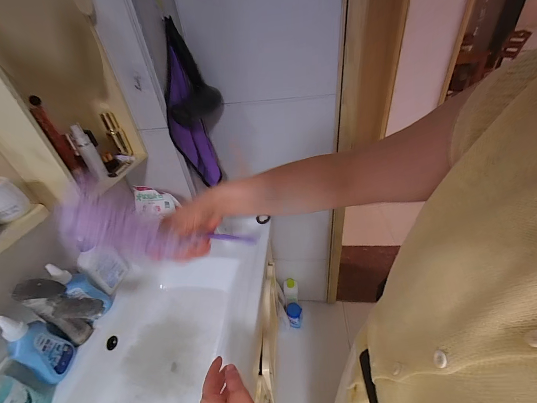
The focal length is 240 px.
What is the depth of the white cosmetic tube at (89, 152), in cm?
56.7
